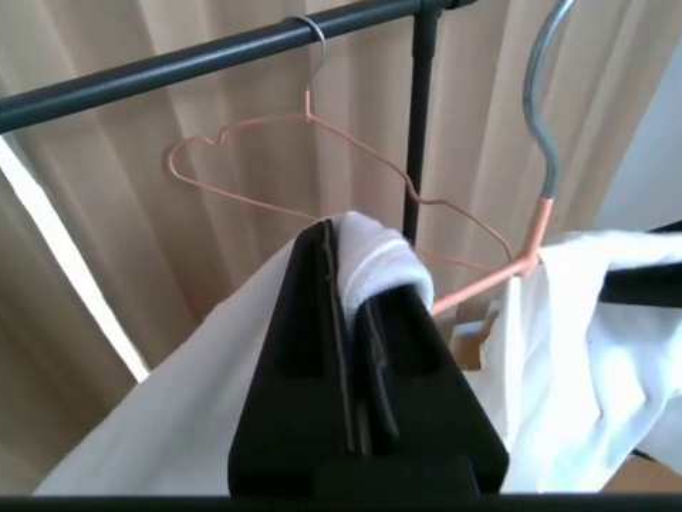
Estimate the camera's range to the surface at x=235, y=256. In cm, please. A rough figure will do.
77cm, roughly.

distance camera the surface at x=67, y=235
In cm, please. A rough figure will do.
The camera is 60cm from the surface at x=67, y=235.

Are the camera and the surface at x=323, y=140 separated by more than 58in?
nope

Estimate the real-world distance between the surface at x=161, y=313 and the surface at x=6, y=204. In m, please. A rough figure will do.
~0.31m

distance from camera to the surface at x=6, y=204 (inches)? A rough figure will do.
21in, roughly.

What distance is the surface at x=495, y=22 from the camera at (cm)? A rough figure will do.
Looks like 73cm.

